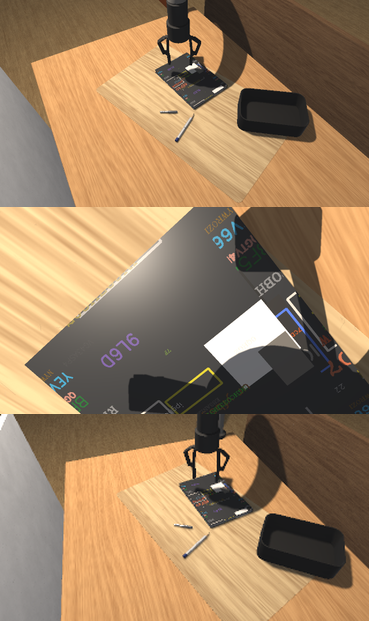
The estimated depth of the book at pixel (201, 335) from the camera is 6.6 inches.
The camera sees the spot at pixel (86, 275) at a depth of 6.8 inches.
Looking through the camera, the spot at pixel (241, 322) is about 6.5 inches away.
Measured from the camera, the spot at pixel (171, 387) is 7.0 inches away.
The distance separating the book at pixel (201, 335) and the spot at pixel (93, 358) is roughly 3.0 inches.
